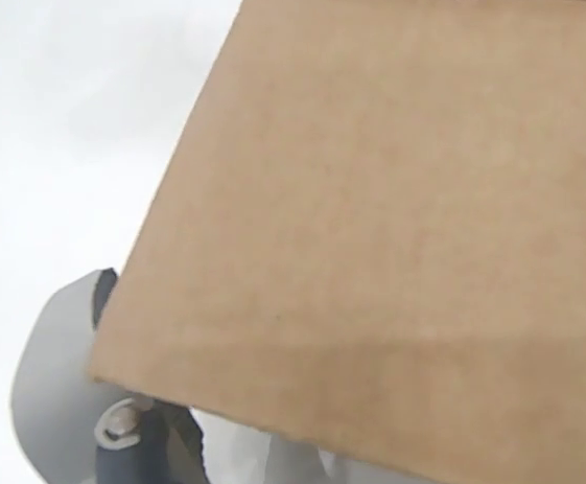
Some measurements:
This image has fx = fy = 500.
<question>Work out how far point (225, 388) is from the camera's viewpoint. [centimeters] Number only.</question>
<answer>7.0</answer>
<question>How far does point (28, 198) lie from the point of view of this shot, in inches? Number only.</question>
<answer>8.6</answer>
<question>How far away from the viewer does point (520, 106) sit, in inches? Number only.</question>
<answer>2.9</answer>
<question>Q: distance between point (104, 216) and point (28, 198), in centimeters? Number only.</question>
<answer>3.8</answer>
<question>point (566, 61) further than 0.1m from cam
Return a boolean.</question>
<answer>false</answer>
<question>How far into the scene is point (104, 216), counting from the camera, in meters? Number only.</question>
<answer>0.203</answer>
